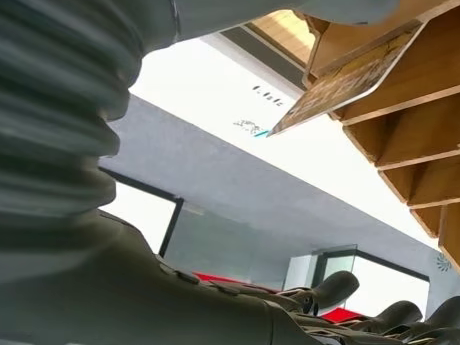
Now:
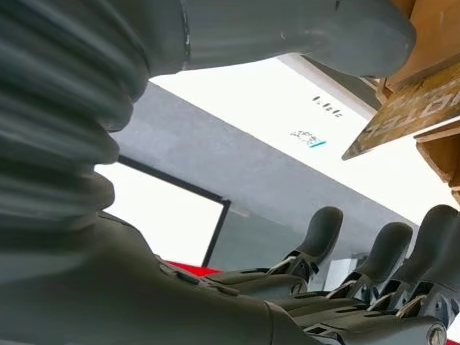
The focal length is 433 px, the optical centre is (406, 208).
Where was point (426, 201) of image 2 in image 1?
[374, 190]
